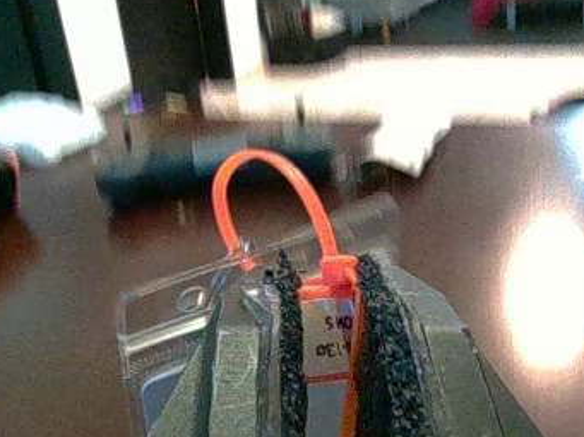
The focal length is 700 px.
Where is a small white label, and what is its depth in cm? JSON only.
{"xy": [327, 319], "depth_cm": 10.8}
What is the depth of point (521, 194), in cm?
45.6
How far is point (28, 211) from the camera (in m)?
0.578
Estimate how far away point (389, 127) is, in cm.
57.4
